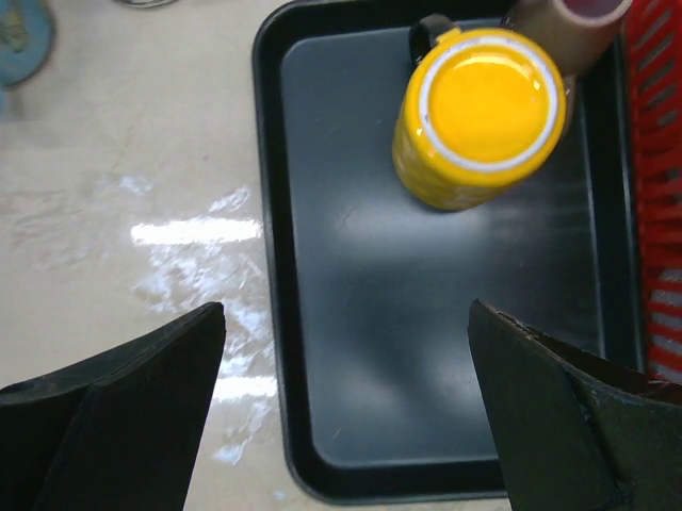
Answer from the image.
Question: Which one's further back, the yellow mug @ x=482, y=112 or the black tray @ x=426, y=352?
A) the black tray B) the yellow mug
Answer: A

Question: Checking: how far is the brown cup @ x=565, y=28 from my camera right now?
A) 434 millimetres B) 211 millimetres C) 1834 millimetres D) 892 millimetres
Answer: B

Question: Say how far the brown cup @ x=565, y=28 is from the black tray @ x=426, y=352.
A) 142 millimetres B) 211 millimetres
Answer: B

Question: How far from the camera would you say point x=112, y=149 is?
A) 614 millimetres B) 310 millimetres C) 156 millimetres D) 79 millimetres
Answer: B

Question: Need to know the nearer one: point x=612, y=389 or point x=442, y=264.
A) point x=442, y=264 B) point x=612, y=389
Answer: B

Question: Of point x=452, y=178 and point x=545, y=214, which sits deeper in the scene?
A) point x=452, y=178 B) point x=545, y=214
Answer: B

